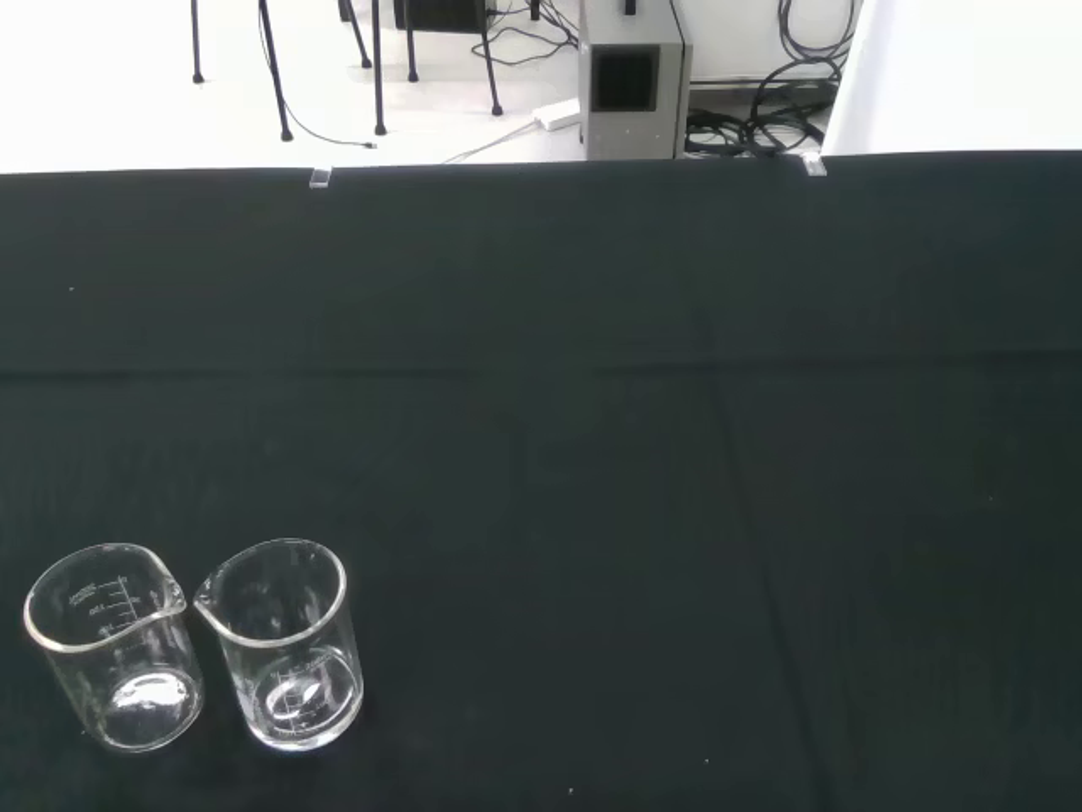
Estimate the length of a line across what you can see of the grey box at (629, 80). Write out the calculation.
Real span ≈ 23.1 cm
Endpoints: (580, 80), (690, 80)
Span in the image = 690 - 580 = 110 px
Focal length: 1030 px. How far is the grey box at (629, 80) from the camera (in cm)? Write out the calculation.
Depth = focal length * real span / span in the image = 1030 * 23.1 / 110 = 216.3 cm
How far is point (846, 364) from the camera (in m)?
0.81
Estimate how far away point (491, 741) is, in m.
0.56
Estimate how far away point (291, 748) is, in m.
0.55
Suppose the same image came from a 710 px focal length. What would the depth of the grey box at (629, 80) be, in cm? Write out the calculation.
Depth = focal length * real span / span in the image = 710 * 23.1 / 110 = 149.1 cm
